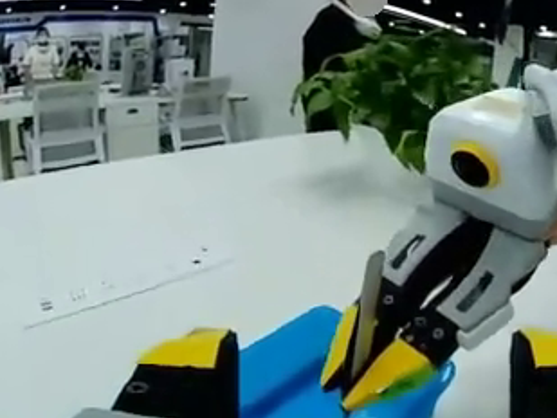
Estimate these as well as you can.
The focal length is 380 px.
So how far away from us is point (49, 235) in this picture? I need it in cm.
The depth is 52.4 centimetres.
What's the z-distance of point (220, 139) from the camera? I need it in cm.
Looks like 301.7 centimetres.
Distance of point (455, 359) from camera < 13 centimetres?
No.
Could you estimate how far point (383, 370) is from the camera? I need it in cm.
It's about 16.8 centimetres away.
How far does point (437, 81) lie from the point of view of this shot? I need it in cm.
Looks like 58.6 centimetres.
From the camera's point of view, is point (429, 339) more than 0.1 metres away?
Yes.
